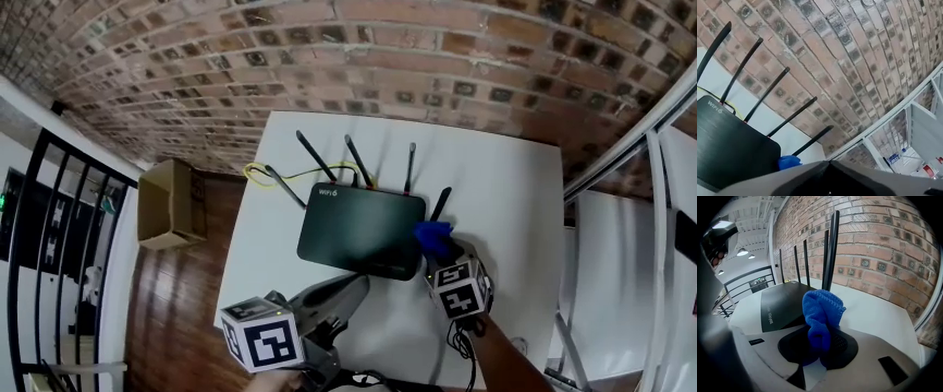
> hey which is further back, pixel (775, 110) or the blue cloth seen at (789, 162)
Pixel (775, 110).
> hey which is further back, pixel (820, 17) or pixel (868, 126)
Pixel (868, 126).
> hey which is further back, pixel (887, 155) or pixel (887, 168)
Pixel (887, 155).
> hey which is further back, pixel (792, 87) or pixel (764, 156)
Pixel (792, 87).
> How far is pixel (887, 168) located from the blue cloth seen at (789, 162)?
~21.2 inches.
